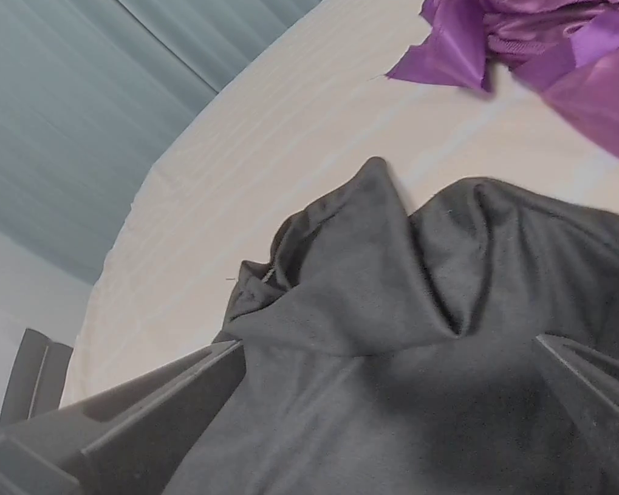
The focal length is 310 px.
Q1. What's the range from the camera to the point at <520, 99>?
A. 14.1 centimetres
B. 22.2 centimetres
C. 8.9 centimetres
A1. A

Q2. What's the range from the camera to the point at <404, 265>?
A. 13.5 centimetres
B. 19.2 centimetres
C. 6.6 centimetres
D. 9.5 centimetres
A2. A

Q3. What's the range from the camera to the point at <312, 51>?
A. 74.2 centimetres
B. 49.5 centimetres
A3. B

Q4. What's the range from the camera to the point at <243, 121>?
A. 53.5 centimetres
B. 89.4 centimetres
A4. A

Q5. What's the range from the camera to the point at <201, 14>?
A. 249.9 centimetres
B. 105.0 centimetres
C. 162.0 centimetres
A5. B

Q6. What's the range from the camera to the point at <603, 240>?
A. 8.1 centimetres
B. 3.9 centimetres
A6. A

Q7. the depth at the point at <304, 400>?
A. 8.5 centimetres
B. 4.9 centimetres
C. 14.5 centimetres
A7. C

